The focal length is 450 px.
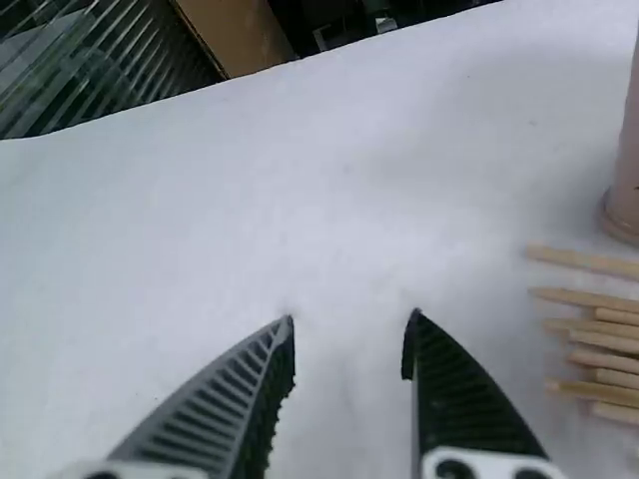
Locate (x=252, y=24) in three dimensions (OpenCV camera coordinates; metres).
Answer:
(-0.155, -0.508, 1.065)

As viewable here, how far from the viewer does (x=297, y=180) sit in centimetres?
29.6

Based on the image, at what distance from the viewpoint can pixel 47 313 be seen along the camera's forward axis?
31.3 centimetres

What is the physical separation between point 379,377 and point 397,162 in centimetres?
13.2

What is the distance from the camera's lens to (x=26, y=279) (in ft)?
1.151

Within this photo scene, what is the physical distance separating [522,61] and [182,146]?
0.861ft

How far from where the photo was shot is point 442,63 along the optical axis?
12.31 inches

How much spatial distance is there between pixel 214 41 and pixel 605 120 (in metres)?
0.780

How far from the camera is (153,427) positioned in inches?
3.41

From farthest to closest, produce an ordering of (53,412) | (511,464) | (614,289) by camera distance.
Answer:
(53,412)
(614,289)
(511,464)

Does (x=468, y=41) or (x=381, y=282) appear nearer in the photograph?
(x=381, y=282)

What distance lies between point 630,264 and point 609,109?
3.80 inches

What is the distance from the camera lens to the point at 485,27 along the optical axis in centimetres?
31.8

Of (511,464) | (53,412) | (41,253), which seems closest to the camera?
(511,464)

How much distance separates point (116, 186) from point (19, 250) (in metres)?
0.098

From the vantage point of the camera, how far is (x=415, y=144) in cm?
27.5

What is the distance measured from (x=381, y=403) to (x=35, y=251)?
322mm

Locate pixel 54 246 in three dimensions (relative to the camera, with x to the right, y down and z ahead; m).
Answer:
(-0.212, 0.006, 0.364)

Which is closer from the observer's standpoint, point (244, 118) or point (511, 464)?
point (511, 464)

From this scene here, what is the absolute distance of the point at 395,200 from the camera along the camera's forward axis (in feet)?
0.830

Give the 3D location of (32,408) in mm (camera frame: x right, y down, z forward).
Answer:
(-167, 99, 264)

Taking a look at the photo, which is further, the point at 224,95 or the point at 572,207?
the point at 224,95

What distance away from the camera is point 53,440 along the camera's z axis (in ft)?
0.800
